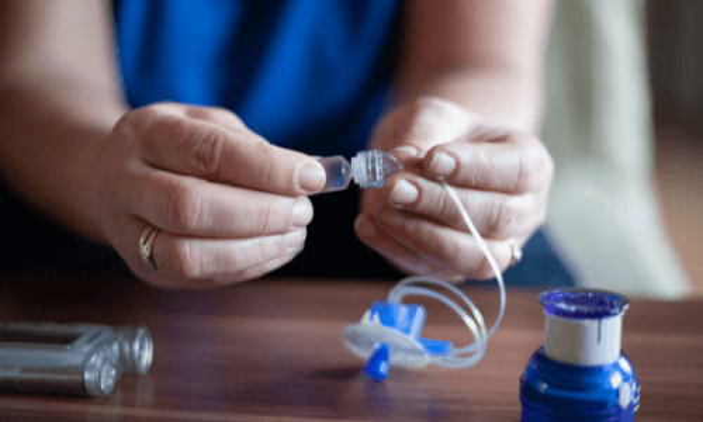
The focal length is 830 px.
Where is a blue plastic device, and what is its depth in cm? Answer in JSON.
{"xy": [392, 339], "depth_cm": 38.5}
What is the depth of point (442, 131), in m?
0.449
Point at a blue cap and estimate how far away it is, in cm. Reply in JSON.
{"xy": [584, 303], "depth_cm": 34.2}
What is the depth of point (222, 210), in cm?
39.1
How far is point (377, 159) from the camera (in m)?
0.411
